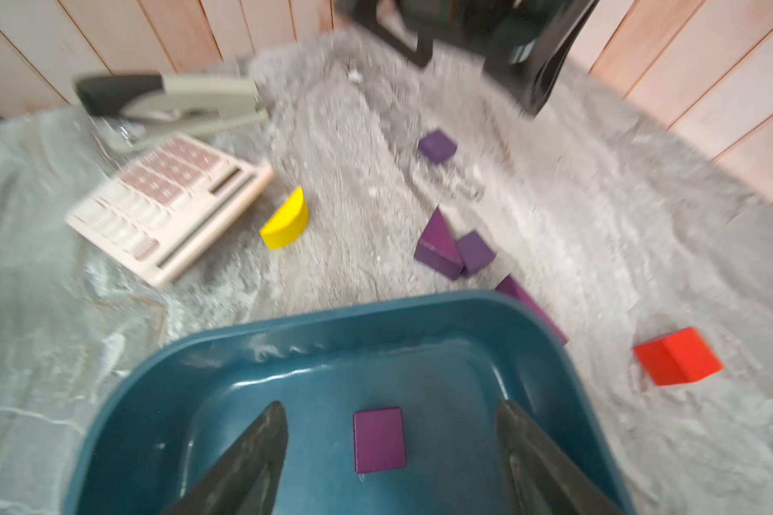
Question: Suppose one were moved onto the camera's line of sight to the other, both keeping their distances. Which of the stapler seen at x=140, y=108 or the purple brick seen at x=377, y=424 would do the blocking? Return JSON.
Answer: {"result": "the purple brick"}

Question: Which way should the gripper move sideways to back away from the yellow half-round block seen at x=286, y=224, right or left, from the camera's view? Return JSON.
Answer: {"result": "right"}

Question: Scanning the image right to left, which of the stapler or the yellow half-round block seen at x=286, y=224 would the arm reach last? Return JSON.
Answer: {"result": "the stapler"}

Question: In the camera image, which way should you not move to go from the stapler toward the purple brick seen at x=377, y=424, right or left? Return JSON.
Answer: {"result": "left"}

